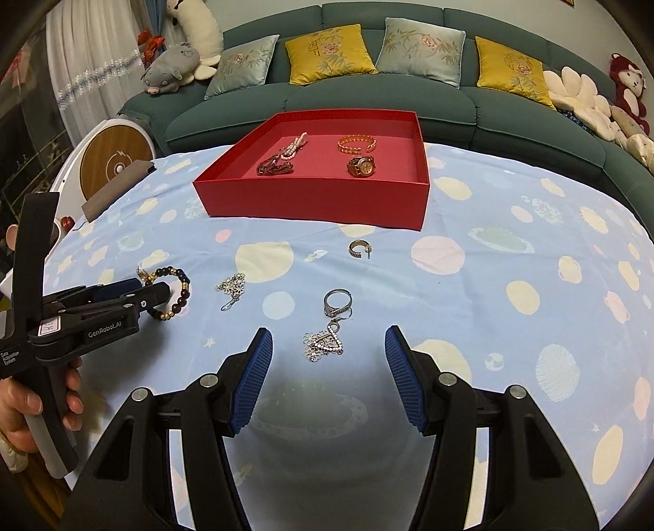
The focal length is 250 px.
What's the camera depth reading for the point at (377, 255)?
~20.3 centimetres
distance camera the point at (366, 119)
~35.4 centimetres
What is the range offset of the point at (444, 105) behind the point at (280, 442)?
~54.4 centimetres
